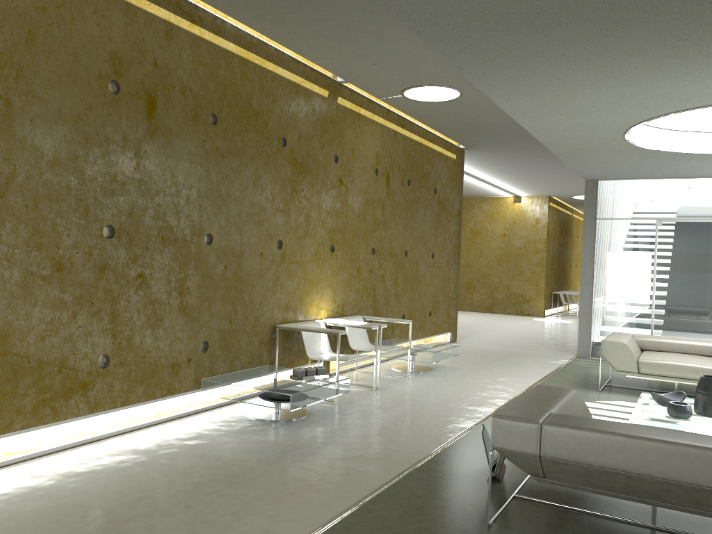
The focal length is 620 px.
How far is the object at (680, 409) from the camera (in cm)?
482.5
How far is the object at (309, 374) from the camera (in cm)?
528.6
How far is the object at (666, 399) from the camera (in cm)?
520.7
